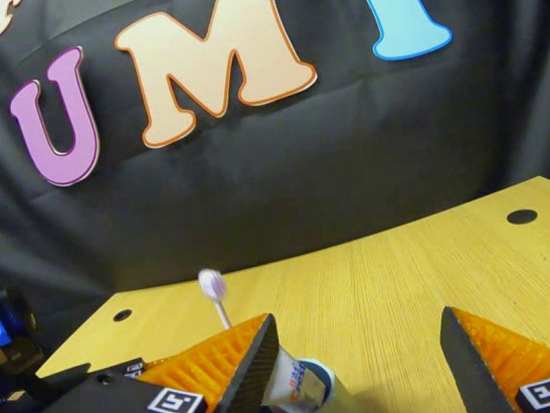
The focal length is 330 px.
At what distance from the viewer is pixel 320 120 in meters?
0.553

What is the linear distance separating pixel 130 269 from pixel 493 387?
79.0 cm

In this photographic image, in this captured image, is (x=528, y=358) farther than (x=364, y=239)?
No

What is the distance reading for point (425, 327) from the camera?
0.313 meters

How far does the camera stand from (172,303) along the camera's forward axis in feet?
2.098

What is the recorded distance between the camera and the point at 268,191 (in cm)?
61.3

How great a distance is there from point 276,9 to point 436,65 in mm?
327

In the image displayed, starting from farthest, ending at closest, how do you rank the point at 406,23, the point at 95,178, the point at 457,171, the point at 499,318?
the point at 95,178
the point at 457,171
the point at 406,23
the point at 499,318

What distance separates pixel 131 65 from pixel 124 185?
27.8 centimetres

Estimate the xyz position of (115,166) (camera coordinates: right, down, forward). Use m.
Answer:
(-0.351, -0.086, 0.631)

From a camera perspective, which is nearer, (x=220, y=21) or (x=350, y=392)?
(x=350, y=392)

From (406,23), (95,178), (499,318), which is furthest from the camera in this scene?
(95,178)

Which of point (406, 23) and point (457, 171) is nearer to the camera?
point (406, 23)

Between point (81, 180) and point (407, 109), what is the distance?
2.360 ft

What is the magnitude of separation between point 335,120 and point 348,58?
0.431ft

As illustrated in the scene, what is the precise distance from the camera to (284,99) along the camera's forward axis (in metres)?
0.550

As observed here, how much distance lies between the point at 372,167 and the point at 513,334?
50.7 cm

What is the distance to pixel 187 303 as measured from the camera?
24.39 inches

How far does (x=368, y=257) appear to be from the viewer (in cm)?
53.7

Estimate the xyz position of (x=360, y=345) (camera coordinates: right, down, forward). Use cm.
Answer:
(9.0, 18.6, 33.7)

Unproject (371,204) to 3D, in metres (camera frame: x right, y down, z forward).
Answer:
(0.184, -0.002, 0.599)

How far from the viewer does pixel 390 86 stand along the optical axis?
513 millimetres

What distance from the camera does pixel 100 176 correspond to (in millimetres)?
643
